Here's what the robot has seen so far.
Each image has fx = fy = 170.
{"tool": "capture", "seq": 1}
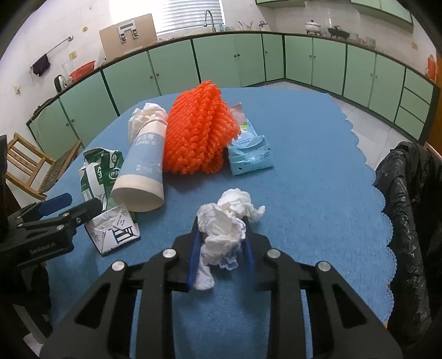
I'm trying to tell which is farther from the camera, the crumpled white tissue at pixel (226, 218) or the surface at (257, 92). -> surface at (257, 92)
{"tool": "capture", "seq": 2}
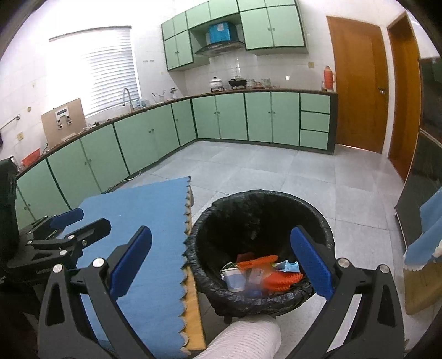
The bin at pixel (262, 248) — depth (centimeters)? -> 53.2
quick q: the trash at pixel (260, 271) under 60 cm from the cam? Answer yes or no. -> Yes
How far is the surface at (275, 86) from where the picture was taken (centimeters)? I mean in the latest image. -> 213.4
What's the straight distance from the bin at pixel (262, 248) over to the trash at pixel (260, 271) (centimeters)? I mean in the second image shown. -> 9.7
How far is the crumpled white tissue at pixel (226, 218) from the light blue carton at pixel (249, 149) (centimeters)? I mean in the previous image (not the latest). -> 8.7
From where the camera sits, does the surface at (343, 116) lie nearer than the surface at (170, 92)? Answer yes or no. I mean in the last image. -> Yes
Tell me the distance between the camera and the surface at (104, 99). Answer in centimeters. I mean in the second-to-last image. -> 107.2
